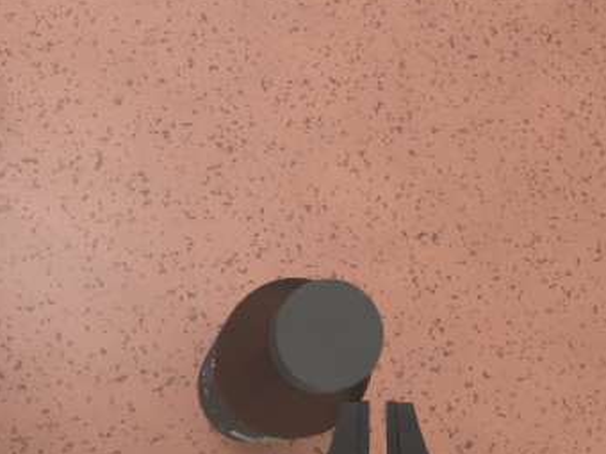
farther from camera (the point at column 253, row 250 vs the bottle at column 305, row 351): the point at column 253, row 250
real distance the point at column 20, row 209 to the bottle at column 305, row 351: 21.6 cm
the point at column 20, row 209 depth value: 36.4 cm
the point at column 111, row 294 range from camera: 36.1 cm
